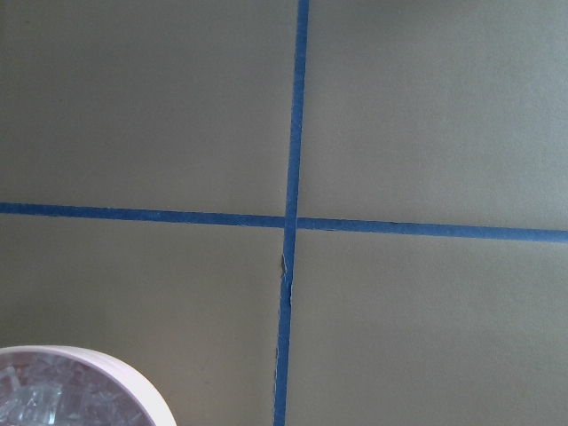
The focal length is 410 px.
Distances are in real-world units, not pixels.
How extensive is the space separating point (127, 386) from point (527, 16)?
443 millimetres

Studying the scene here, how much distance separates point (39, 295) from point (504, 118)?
440mm

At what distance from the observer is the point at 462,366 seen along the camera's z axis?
0.343 metres

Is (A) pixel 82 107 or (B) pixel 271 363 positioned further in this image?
(A) pixel 82 107

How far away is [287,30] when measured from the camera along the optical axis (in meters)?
0.378

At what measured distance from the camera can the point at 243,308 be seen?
0.354m

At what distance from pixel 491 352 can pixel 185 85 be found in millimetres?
355

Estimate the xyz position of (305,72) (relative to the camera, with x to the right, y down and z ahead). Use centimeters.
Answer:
(1.9, -12.7, 37.3)

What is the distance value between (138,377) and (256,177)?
184mm

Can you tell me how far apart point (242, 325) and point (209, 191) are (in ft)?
0.396

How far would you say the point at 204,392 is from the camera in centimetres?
34.8

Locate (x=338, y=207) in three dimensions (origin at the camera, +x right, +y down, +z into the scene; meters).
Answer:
(0.047, -0.004, 0.360)

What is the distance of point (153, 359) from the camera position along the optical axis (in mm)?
353

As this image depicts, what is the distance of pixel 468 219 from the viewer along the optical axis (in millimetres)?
354

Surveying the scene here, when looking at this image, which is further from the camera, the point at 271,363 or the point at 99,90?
the point at 99,90

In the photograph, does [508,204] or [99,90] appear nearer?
[508,204]

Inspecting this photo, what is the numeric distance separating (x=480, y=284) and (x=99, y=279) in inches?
12.99

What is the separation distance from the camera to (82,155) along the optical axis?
0.374 m

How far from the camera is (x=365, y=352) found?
347 millimetres

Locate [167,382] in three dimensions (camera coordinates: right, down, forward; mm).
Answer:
(-101, 146, 350)

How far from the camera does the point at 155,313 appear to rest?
14.05 inches
